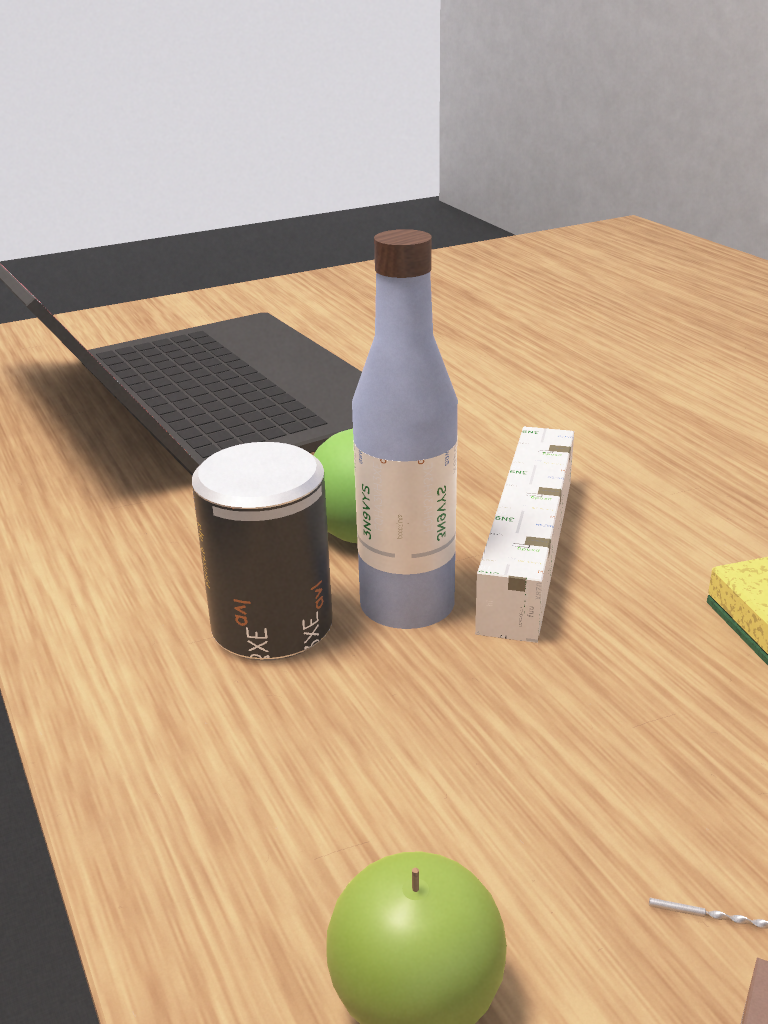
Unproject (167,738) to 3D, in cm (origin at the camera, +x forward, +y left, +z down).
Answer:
(54.9, 11.5, 12.1)

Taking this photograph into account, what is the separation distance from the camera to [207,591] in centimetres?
60.1

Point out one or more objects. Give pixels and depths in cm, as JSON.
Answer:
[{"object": "box", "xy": [525, 537], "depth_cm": 63.0}, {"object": "bottle", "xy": [405, 447], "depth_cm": 56.6}]

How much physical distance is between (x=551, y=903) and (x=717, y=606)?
24.9 centimetres

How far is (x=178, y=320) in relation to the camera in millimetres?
1113

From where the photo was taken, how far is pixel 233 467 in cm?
57.9

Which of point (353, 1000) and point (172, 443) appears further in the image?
point (172, 443)

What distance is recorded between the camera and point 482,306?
1.13 meters

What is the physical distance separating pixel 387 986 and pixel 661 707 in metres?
0.25

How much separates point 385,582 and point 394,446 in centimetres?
9.2

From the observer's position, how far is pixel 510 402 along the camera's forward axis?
91.1cm

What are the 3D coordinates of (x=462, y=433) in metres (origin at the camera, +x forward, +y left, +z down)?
(0.859, -0.065, -0.065)

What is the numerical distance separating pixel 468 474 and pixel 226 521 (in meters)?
0.29

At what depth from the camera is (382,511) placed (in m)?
0.59

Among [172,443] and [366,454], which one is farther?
[172,443]

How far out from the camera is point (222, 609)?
0.59m

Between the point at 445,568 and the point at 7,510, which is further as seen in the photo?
the point at 7,510

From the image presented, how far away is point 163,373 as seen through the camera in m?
0.95
